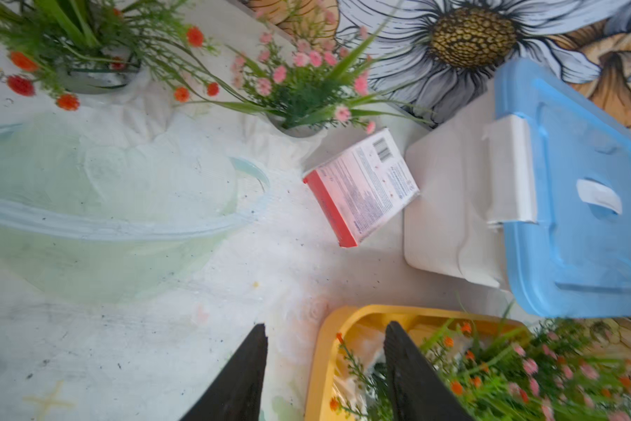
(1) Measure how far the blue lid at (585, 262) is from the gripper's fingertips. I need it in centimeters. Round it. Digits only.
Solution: 29
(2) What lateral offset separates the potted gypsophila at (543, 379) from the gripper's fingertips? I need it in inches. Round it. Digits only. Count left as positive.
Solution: -9
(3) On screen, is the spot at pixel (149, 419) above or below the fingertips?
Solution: below
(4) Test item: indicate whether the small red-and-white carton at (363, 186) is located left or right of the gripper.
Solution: right
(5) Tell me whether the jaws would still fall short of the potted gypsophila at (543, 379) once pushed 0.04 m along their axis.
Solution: yep
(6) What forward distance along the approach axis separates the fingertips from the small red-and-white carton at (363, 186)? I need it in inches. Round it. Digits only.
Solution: 9
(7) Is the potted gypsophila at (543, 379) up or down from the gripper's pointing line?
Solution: down
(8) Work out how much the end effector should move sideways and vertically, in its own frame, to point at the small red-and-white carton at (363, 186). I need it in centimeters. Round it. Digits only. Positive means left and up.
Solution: (-4, -3)
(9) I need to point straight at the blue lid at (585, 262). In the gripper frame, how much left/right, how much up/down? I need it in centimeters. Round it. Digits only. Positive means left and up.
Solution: (-26, -7)
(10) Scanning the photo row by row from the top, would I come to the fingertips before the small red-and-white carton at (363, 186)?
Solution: nope
